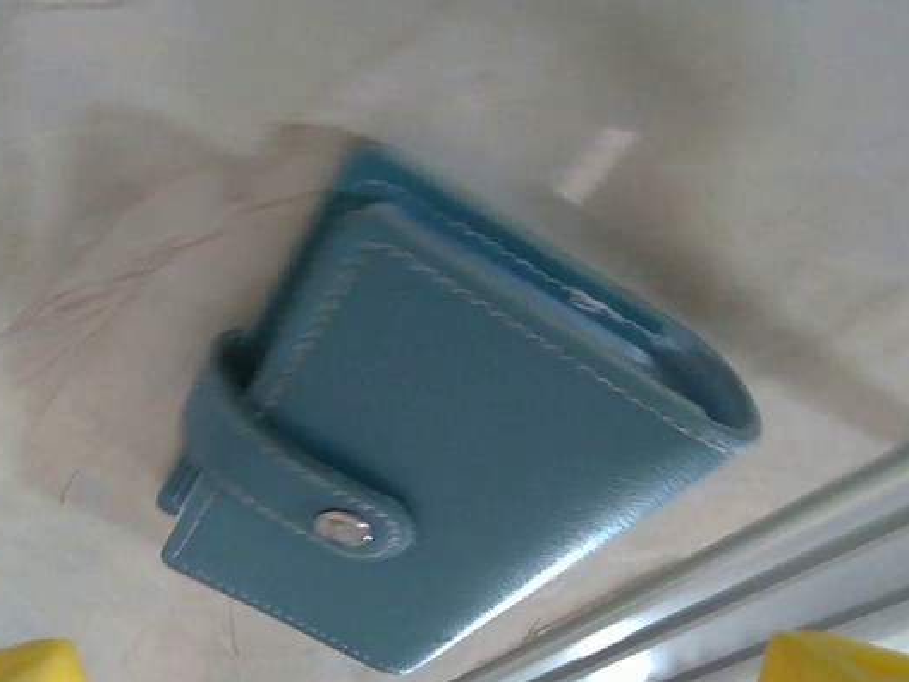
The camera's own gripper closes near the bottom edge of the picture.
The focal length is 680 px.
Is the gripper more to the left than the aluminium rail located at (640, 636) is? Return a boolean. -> true
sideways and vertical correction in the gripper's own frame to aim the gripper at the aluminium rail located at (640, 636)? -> right: 6.3 centimetres, down: 6.5 centimetres
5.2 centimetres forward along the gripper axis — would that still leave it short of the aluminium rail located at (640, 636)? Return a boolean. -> true
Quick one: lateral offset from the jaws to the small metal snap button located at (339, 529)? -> left: 1.4 centimetres
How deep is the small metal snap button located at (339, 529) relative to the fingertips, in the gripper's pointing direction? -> 3.1 centimetres
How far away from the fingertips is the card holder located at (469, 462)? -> 3.4 centimetres
